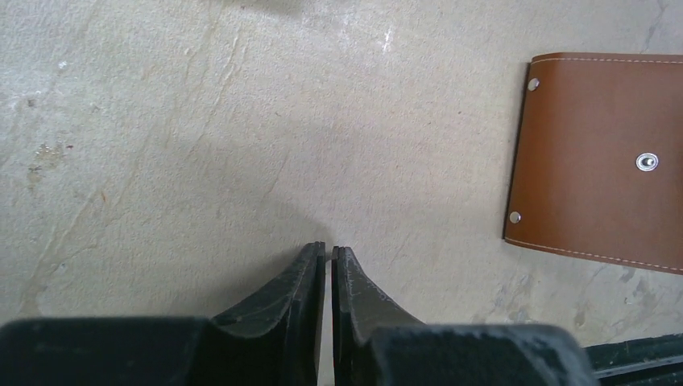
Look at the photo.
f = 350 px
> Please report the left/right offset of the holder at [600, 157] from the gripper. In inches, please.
Right 5.4in
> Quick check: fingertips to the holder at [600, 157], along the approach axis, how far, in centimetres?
4.9cm
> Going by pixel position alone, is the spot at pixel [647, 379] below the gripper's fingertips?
Yes
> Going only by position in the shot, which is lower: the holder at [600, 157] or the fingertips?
The fingertips
